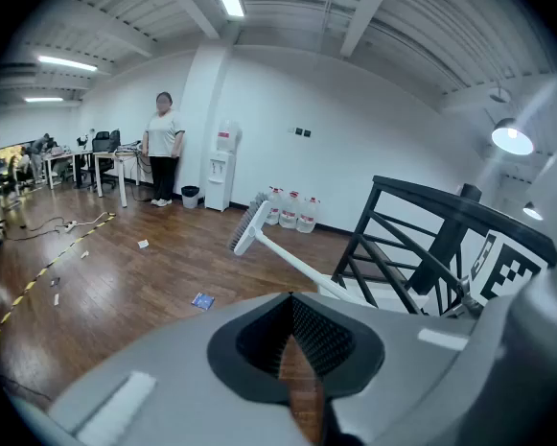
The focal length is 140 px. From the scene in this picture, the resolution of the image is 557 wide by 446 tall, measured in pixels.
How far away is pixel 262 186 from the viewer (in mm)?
2166

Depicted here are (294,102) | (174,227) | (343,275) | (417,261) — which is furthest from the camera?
(417,261)

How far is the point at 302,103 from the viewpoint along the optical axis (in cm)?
170.1

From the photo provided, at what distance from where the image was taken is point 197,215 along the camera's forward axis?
6.117 ft

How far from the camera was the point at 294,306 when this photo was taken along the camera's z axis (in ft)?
0.323

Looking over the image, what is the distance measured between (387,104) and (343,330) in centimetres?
289.5

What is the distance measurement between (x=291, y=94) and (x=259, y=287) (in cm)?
244.1

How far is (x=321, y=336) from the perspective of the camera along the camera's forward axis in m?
0.071

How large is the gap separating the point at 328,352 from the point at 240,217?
7.050 ft

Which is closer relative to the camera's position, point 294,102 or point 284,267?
point 284,267

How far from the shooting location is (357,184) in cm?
200.5

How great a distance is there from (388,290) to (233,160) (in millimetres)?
2488

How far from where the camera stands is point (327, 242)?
196.3cm

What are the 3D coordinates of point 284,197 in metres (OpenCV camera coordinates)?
(0.082, -0.377, 2.078)

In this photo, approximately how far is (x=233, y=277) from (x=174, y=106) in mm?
2367

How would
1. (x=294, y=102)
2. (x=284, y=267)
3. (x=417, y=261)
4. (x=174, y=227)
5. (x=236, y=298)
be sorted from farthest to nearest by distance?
(x=417, y=261) > (x=294, y=102) > (x=174, y=227) > (x=284, y=267) > (x=236, y=298)

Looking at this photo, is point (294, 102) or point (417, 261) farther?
point (417, 261)

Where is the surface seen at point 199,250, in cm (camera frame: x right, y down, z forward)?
(-73.4, 25.8, 125.8)

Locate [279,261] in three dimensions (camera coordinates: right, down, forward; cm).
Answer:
(0.8, 37.9, 139.9)

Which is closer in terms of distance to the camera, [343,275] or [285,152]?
[343,275]

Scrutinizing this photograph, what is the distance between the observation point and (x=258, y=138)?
193.3 centimetres

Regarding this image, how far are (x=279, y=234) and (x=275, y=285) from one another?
860 mm

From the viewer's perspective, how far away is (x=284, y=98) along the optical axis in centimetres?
169.9
